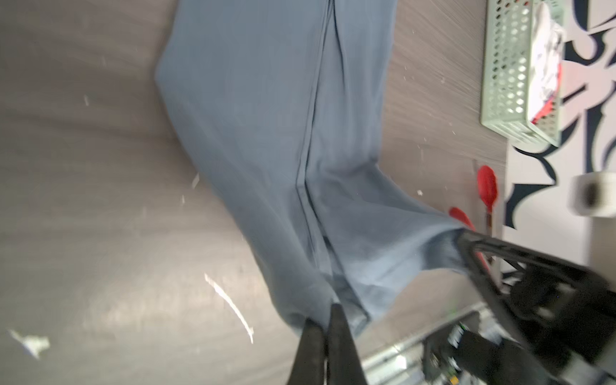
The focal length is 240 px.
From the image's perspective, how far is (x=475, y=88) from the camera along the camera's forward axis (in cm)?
46.0

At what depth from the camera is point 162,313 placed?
19.6cm

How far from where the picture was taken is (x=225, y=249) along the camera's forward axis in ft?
0.715

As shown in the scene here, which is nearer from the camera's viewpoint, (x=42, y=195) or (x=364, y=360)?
(x=42, y=195)

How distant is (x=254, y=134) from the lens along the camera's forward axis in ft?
0.728

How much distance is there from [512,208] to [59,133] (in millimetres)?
838

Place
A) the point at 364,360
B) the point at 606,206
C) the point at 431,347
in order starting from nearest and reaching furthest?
1. the point at 606,206
2. the point at 364,360
3. the point at 431,347

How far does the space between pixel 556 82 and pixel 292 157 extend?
592 mm

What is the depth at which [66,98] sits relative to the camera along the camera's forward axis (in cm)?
16.0

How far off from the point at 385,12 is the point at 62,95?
0.337 metres

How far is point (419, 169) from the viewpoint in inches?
14.55

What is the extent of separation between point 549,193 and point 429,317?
45.4 cm

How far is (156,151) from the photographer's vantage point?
0.612 feet

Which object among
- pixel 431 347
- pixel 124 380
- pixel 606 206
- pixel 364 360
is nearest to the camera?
pixel 606 206

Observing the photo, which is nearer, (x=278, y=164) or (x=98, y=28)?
(x=98, y=28)

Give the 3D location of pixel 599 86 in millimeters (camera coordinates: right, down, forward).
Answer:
(648, -219, 482)

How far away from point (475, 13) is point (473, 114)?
187mm

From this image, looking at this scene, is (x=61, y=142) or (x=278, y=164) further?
(x=278, y=164)

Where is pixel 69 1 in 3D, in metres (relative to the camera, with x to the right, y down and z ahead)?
(-0.149, -0.112, 0.156)

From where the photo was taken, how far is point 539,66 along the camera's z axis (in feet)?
1.367

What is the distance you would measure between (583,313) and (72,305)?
0.317 metres

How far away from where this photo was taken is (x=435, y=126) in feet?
1.274

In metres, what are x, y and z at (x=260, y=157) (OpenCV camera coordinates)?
(-0.043, -0.031, 0.226)
